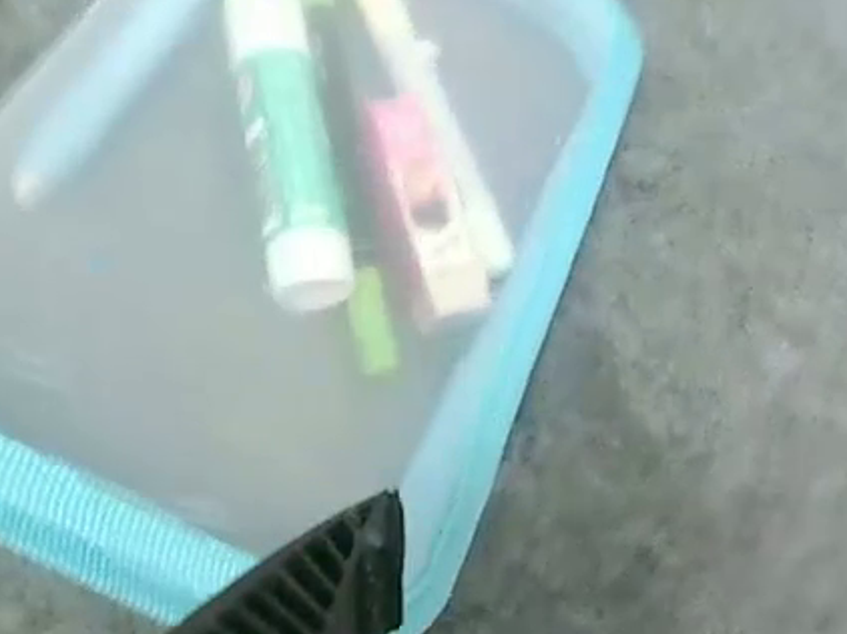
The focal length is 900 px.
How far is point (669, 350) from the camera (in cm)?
25.4
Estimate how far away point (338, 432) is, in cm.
20.9
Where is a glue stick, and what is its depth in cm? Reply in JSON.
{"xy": [277, 87], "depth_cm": 23.4}
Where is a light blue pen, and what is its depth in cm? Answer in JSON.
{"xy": [83, 117], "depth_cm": 21.3}
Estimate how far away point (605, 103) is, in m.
0.277
